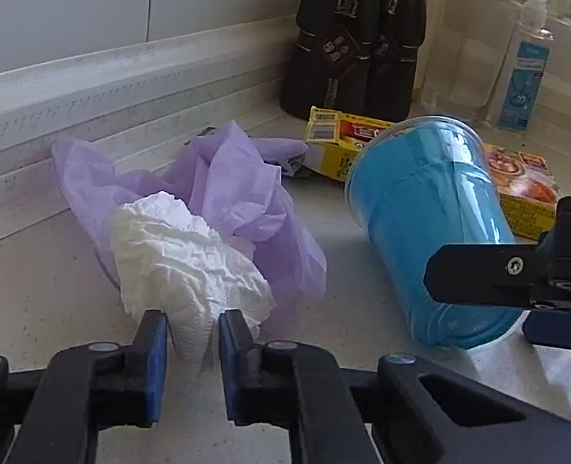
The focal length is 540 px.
Q1. I'm trying to figure out how much farther back the cup @ [428, 213] is than the crumpled white tissue @ [182, 256]. Any idea?
A1. 59 mm

Q2. Does the spot at [162, 87] or the purple plastic glove @ [240, 184] sit farther from the camera?
A2. the spot at [162, 87]

Q3. Please report the distance between the lens and the spot at [53, 281].
A3. 190 mm

Q4. Which one is more in the foreground, the spot at [86, 60] or the spot at [536, 162]?
A4. the spot at [86, 60]

Q5. Range to the spot at [540, 31]?
A5. 396 mm

Q6. The cup @ [428, 213] and the purple plastic glove @ [240, 184]: distance?
A6. 74 mm

Q7. I need to know which of the spot at [329, 4] and the spot at [379, 342] is farther from the camera.
A7. the spot at [329, 4]

